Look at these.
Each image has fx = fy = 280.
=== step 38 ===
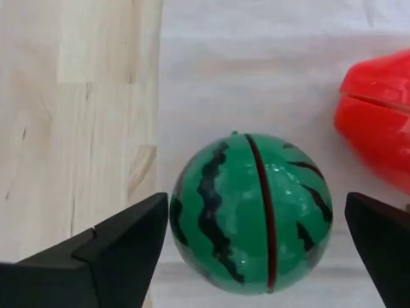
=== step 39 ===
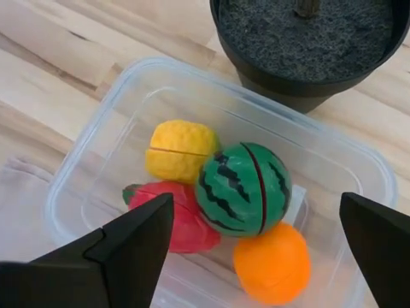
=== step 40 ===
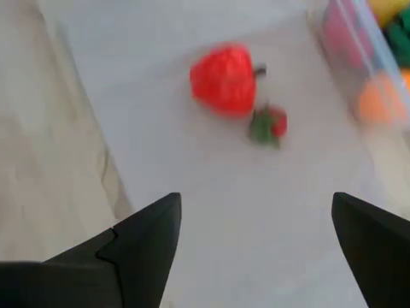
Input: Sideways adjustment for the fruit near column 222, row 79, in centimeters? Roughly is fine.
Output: left: 2
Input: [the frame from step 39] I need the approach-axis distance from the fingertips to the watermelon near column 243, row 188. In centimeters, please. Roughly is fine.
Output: 4
